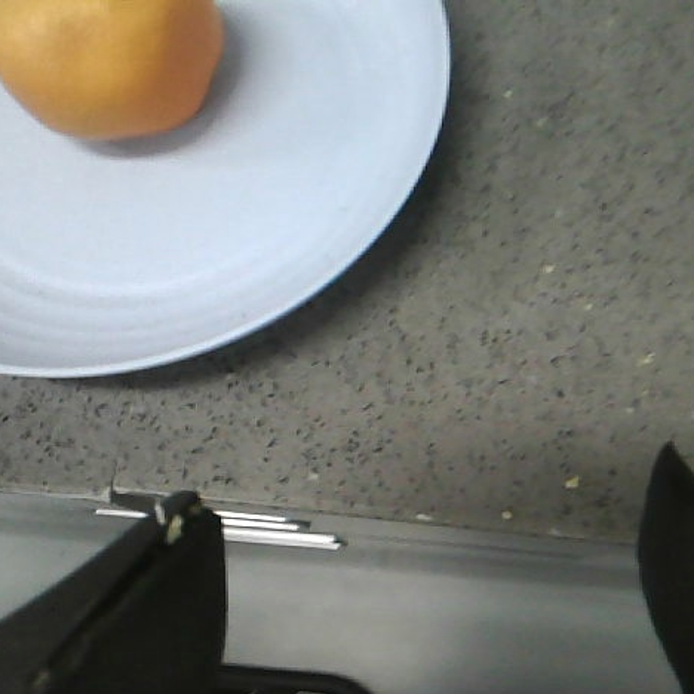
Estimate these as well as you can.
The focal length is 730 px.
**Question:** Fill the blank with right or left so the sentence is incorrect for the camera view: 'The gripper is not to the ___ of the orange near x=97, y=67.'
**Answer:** right

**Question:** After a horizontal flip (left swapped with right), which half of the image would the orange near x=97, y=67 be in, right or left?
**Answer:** right

